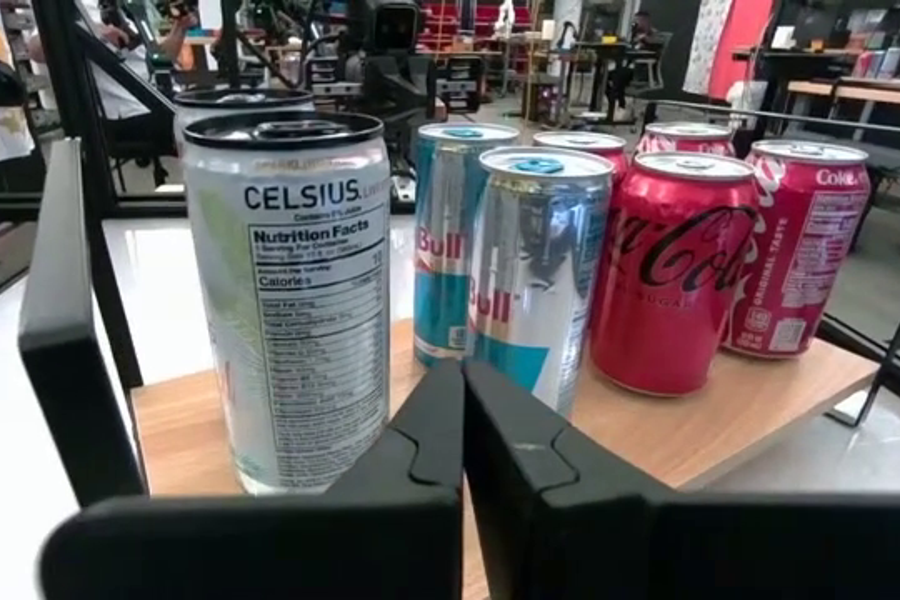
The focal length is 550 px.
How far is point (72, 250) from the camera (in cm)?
12.0
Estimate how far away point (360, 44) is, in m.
0.54
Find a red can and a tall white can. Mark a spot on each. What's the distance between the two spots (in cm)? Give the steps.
Red can: pixel (684, 202), depth ≈ 24.6 cm
Tall white can: pixel (287, 169), depth ≈ 12.8 cm
Difference in the image plane ≈ 15.5 cm
Depth difference = 24.6 − 12.8 = 11.8 cm
Distance = √(difference in the image plane² + depth difference²) = √(15.5² + 11.8²) = 19.5 cm
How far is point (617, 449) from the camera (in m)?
0.25
